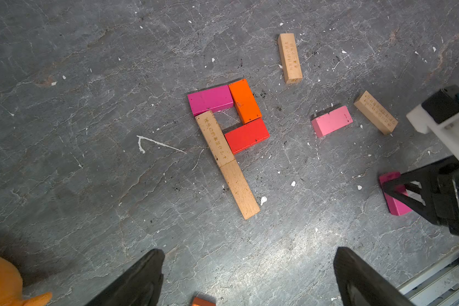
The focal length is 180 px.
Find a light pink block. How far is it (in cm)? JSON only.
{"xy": [330, 122], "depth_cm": 28.8}
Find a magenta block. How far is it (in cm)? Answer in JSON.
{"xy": [214, 99], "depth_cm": 26.3}
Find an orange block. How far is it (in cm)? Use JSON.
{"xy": [247, 109], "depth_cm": 26.9}
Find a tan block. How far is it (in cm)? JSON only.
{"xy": [286, 39], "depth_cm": 30.0}
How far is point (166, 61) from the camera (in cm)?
27.5
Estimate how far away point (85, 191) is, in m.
0.23
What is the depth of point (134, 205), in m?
0.24
